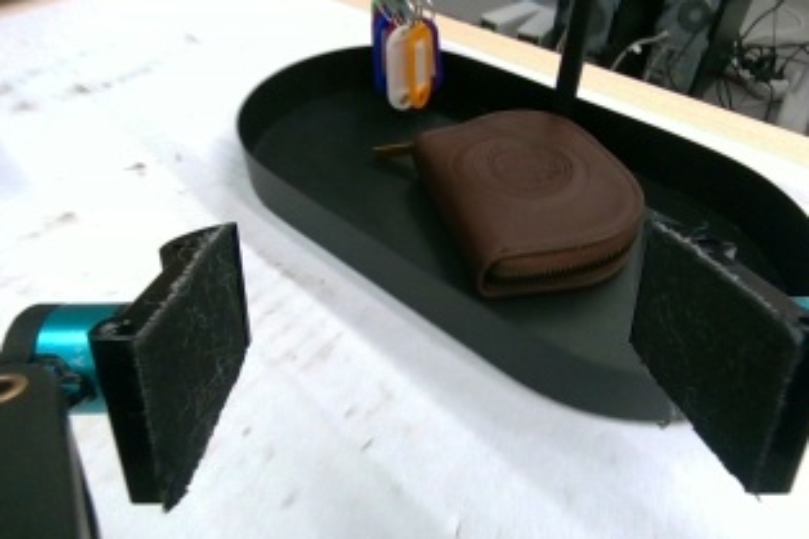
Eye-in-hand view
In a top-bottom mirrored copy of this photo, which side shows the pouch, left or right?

right

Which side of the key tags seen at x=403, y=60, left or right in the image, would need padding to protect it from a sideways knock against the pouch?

right

